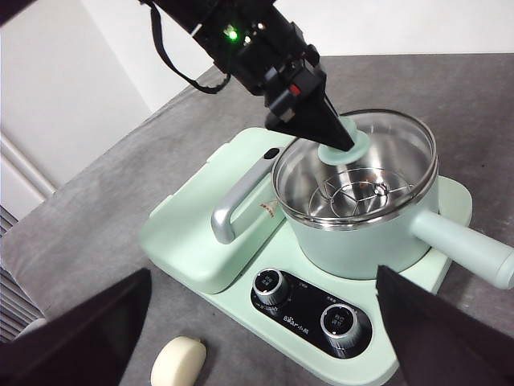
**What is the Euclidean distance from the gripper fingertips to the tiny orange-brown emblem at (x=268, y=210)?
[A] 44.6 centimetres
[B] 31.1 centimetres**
[B]

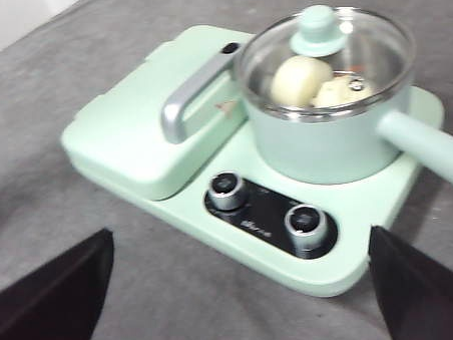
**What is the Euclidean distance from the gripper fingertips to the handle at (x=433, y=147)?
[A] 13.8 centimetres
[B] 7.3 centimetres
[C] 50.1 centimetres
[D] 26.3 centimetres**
[D]

